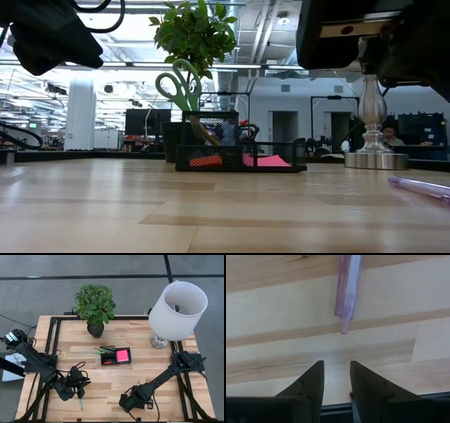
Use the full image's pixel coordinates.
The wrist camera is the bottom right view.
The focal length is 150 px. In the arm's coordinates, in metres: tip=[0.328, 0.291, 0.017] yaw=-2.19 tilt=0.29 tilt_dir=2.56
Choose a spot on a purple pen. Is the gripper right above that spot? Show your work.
Purple pen: at (348, 287)
Spot straight below the gripper: (335, 343)
Gap right in the picture ≈ 0.007 m
Gap up in the picture ≈ 0.048 m
Picture right, in the arm's axes = (cos(yaw), sin(yaw)) = (cos(-2.19), sin(-2.19)) = (-0.580, -0.814)
Picture up, in the arm's axes = (-sin(yaw), cos(yaw)) = (0.814, -0.580)
Move = gap right × picture right + gap up × picture up = 0.007 × (-0.580, -0.814) + 0.048 × (0.814, -0.580) = (0.035, -0.034) m
Goal = tip + move = (0.328, 0.291) + (0.035, -0.034) = (0.363, 0.257) m
Distance to move = √(0.035² + (-0.034)²) = 0.049 m
Lined up (within 0.02 m)? 0.049 ≥ 0.02, so no
